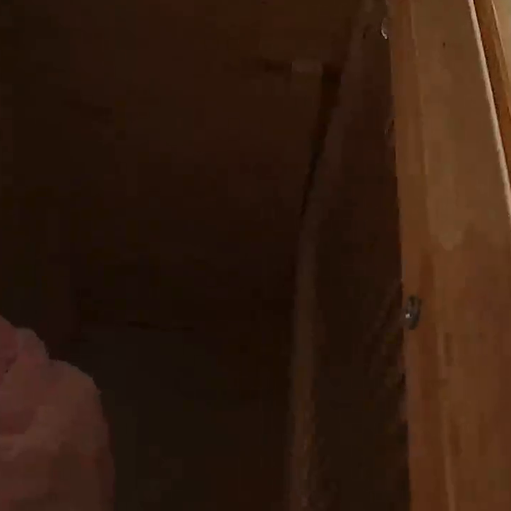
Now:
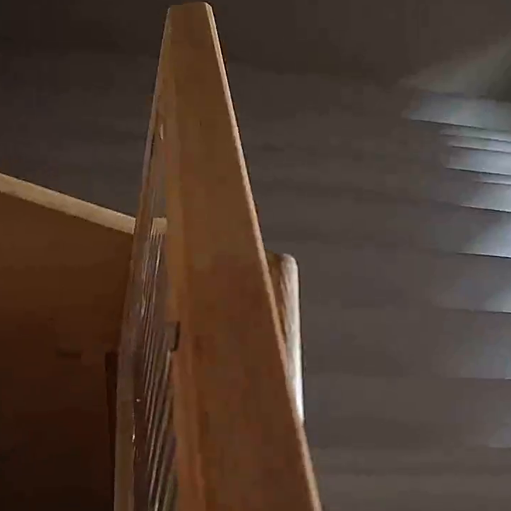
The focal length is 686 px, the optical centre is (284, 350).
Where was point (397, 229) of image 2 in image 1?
out of view
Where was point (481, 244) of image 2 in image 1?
out of view
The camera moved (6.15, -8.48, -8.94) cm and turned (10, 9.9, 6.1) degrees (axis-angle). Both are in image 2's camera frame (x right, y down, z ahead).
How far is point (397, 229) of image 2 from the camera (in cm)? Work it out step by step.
Same point in image 1: out of view, so can't triangulate
Depth ≈ 207.7 cm
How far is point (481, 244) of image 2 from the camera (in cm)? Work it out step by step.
Same point in image 1: out of view, so can't triangulate
Depth ≈ 212.3 cm
